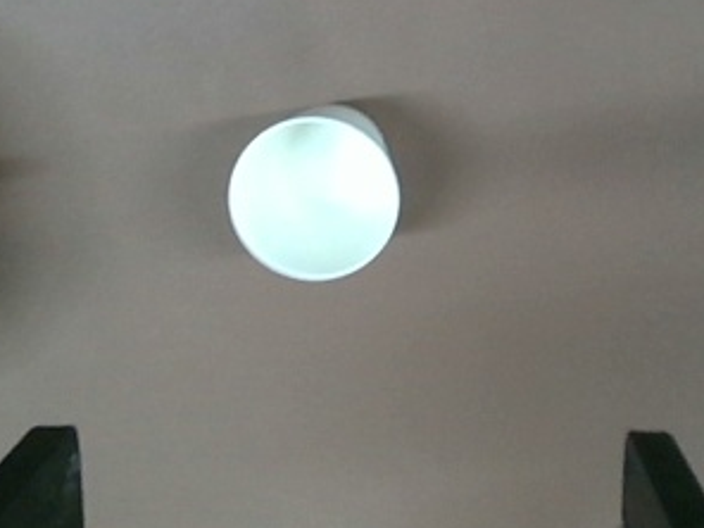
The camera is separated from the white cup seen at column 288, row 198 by 0.437m.
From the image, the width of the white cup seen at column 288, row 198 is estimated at 0.079m.
